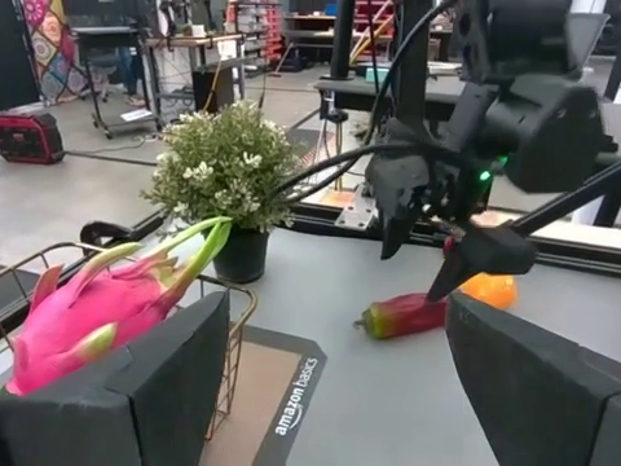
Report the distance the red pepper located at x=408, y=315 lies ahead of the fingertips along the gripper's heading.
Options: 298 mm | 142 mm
298 mm

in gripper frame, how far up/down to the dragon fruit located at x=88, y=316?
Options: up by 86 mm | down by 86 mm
down by 86 mm

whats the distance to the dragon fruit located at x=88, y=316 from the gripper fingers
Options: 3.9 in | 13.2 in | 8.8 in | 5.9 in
8.8 in

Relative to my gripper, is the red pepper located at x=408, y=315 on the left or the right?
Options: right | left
right

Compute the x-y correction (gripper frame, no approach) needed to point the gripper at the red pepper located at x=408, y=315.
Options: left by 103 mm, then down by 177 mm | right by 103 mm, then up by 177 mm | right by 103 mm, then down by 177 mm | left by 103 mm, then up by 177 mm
right by 103 mm, then down by 177 mm

